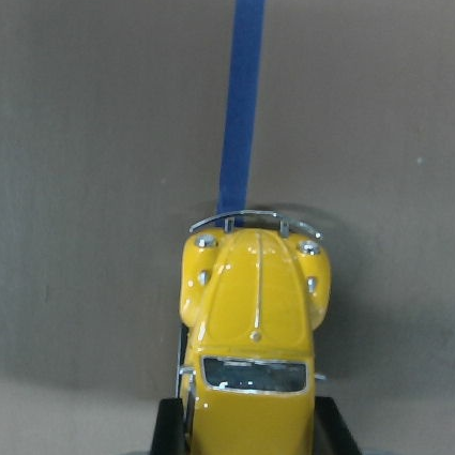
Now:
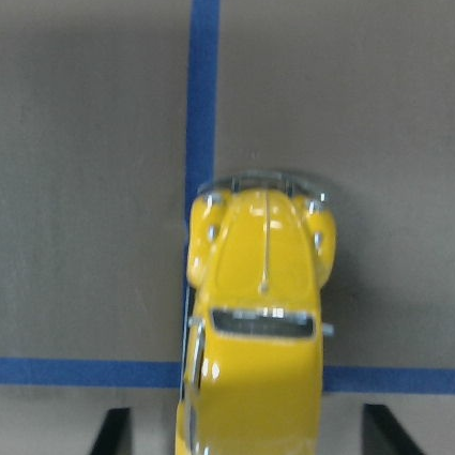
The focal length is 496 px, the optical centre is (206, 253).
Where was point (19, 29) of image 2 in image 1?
[47, 209]
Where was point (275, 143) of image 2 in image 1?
hidden
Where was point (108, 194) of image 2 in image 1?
[126, 369]
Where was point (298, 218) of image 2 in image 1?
moved
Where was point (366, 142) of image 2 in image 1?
[379, 330]
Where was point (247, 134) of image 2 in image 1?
hidden
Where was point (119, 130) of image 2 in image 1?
[140, 309]
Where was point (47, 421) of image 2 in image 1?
out of view
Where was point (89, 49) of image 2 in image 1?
[115, 232]
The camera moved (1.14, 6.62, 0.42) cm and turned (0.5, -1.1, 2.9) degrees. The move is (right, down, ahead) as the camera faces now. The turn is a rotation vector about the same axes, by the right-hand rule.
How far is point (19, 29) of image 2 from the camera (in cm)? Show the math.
In image 1: (47, 209)
Lens distortion: small
Corrected for the turn = (47, 209) rotated by (-0.5, 1.1, -2.9) degrees = (56, 221)
Parallax in y = 221 - 29 = 192 px
Pixels from centre = 221 - 253 = -32 px
Depth = (focal length * move down - pixels from centre * move ahead) / parallax = (496 * 6.62 - (-32) * 0.42) / 192 = (3283.52 - (-13.44)) / 192 = 3296.96 / 192 = 17.2 cm
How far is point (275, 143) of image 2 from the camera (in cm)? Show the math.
In image 1: hidden, so can't triangulate
Depth by eye ~ 17.7 cm
